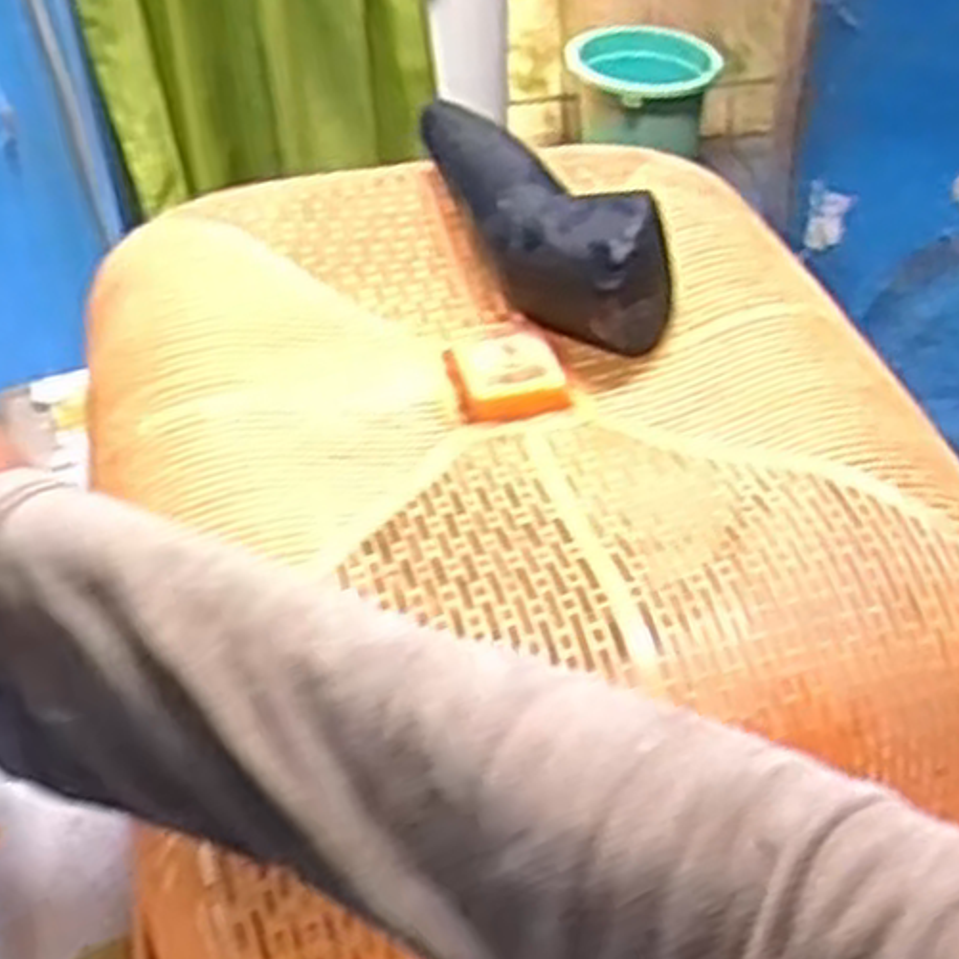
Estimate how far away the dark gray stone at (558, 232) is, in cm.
56.8
